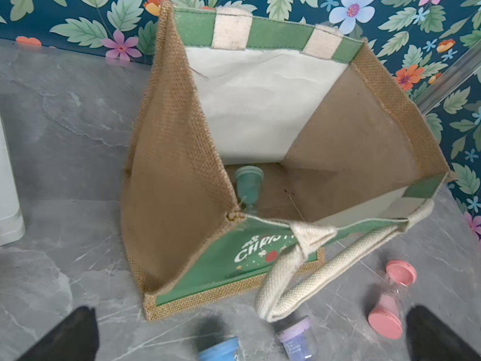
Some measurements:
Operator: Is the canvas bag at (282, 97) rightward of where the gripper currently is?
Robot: yes
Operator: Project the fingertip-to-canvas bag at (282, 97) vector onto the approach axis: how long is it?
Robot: roughly 32.7 cm
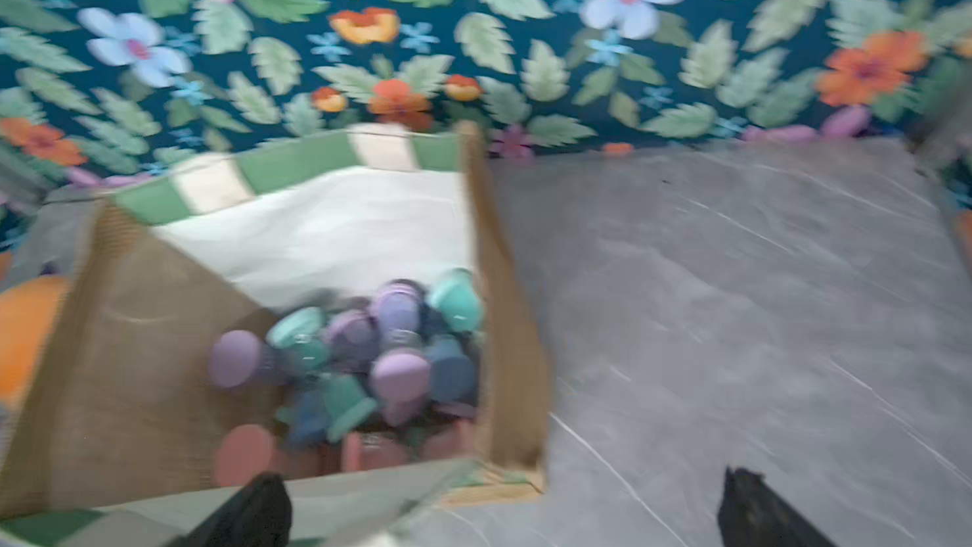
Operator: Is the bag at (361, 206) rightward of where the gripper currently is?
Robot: no
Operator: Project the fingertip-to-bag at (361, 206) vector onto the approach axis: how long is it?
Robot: roughly 23.5 cm
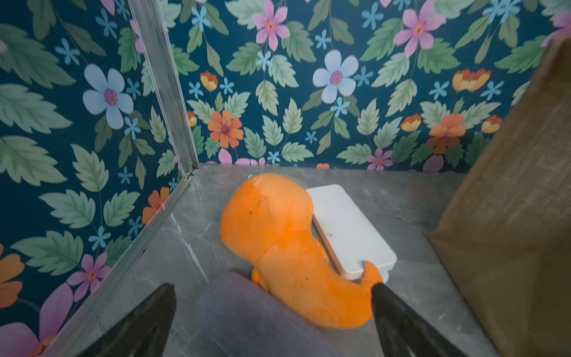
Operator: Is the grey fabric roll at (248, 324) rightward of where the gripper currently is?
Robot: no
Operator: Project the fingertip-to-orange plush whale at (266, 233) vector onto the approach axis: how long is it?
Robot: roughly 11.7 cm
